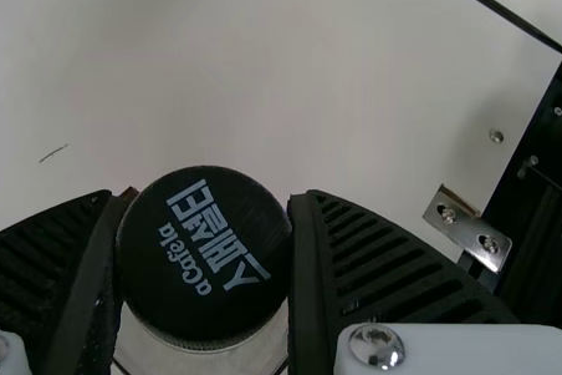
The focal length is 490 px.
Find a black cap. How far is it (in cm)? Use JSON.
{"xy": [205, 247], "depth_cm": 10.7}
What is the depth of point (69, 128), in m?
0.353
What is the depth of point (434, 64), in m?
0.448
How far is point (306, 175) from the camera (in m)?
0.373
